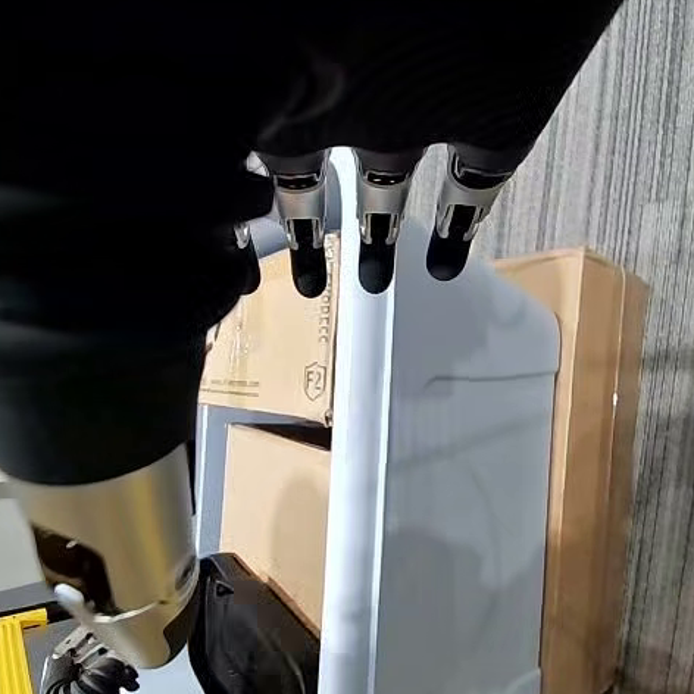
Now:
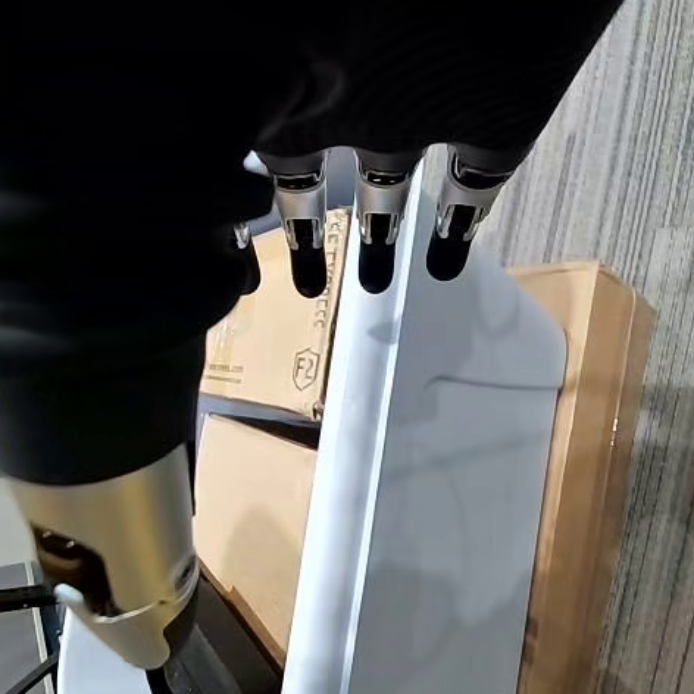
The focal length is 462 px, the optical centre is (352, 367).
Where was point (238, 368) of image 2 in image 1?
[255, 383]
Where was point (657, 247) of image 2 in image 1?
[646, 222]
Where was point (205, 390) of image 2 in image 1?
[226, 403]
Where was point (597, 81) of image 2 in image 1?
hidden
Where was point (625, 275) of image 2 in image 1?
[617, 252]
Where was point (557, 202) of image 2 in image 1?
[546, 185]
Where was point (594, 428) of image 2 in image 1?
[594, 406]
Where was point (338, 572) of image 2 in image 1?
[357, 561]
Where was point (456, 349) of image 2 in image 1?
[449, 350]
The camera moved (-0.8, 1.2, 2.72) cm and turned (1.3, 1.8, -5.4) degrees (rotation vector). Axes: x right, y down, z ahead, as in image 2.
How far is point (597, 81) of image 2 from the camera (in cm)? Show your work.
Same point in image 1: hidden, so can't triangulate
Depth by eye ≈ 58.5 cm
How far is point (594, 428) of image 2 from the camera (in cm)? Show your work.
Same point in image 1: (594, 406)
Lens distortion: small
Corrected for the turn = (594, 406) rotated by (-1.3, -1.8, 5.4) degrees = (571, 438)
Shift in x = 571 − 594 = -23 px
Pixels from centre = 571 − 352 = 219 px
Depth = (focal length × move right − pixels from centre × move ahead) ÷ shift = (462 × (-0.8) − 219 × 2.72) ÷ (-23) = (-369.6 − 595.68) ÷ (-23) = -965.28 ÷ (-23) = 42.0 cm
